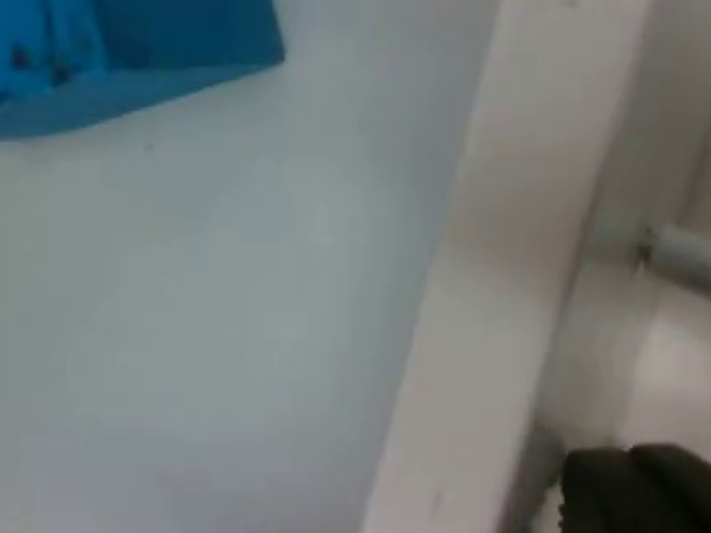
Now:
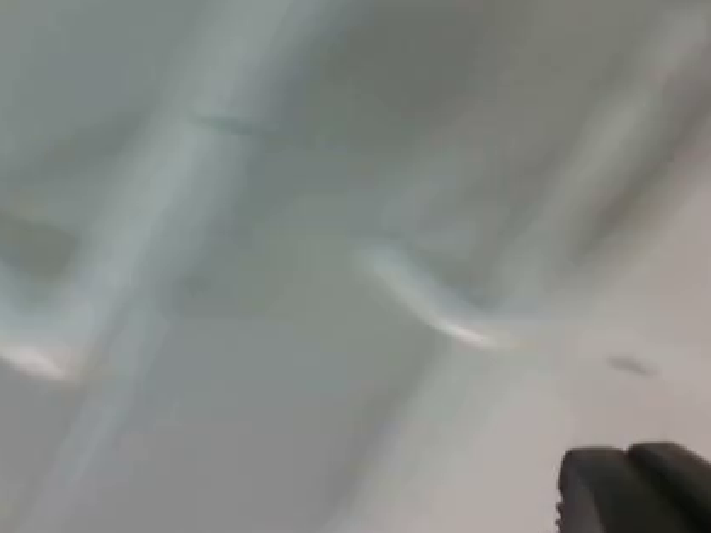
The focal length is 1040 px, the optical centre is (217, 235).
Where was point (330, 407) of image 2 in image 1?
out of view
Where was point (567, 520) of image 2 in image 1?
on the gripper
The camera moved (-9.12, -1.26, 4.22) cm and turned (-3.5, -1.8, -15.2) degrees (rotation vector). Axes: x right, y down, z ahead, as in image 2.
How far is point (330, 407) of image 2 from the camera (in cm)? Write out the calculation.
In image 1: out of view, so can't triangulate
Depth by eye: about 21.1 cm
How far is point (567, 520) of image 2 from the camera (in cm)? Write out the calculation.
In image 1: it moves with the camera, so can't triangulate
Depth by eye: about 11.6 cm
